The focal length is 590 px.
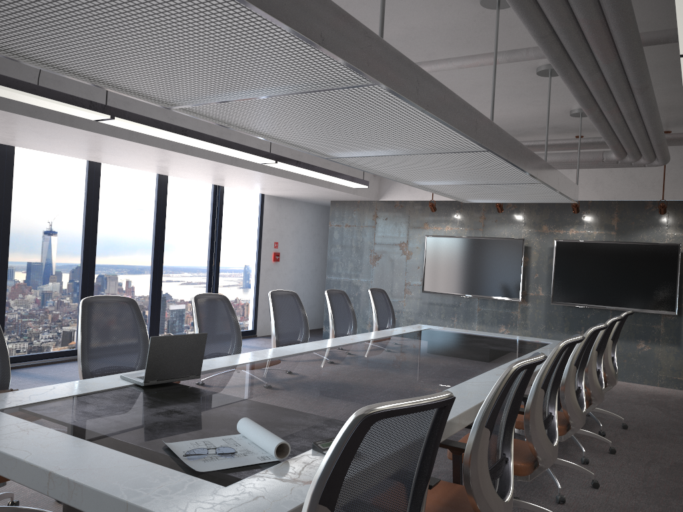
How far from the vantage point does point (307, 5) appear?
2.11m

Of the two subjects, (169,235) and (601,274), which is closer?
(601,274)

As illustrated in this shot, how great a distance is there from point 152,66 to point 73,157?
5.48 metres

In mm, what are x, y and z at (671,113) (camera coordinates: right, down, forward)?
(3713, -1611, 6659)

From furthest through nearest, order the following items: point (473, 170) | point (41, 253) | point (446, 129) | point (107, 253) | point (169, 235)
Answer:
point (169, 235), point (107, 253), point (41, 253), point (473, 170), point (446, 129)

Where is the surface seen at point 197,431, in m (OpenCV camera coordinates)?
(-0.61, 0.74, 2.49)

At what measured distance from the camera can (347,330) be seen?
20.6 feet

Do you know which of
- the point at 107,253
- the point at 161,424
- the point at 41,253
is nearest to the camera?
the point at 161,424

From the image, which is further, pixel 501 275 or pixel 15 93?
pixel 501 275

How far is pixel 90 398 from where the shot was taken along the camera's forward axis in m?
2.93

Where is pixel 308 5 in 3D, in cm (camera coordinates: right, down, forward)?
(-12, -90, 212)

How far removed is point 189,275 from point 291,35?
7.52 m

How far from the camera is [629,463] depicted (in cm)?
474

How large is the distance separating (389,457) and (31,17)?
195cm

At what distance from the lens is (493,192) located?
21.1 ft

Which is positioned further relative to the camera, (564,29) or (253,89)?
(564,29)

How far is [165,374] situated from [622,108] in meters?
3.88

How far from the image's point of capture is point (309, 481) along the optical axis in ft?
6.60

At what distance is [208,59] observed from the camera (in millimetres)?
2477

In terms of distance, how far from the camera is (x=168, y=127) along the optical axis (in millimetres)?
4888

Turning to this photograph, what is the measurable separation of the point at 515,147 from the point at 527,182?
3.54 ft

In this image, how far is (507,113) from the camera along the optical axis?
7.07 meters

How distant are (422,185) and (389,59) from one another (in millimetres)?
3397
